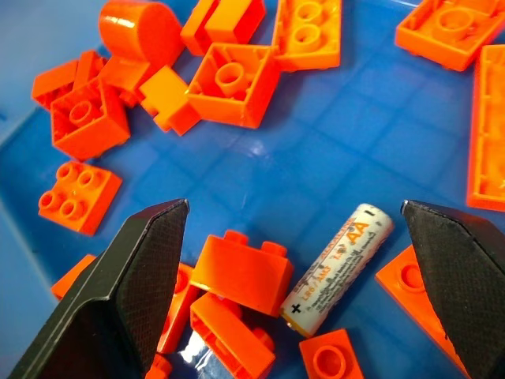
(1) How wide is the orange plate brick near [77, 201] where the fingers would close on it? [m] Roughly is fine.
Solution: approximately 0.03 m
